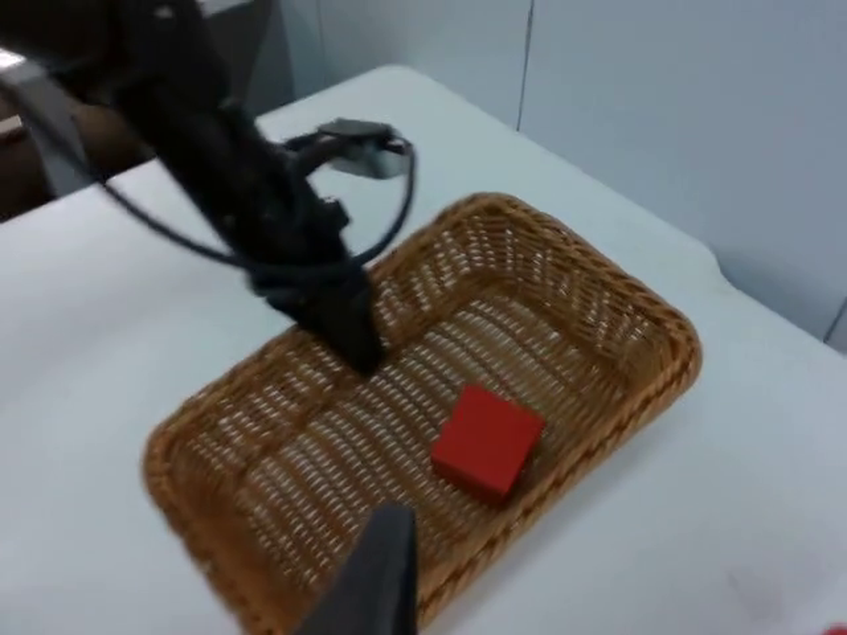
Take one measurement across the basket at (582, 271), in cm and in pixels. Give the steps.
True size ≈ 35.2 cm
Edge pixels: (209, 583), (628, 275)
Size in pixels = √((628 − 209)² + (583 − 275)²) = 520 px
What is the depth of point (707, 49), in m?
0.711
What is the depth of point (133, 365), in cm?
68.8
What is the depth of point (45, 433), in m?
0.636
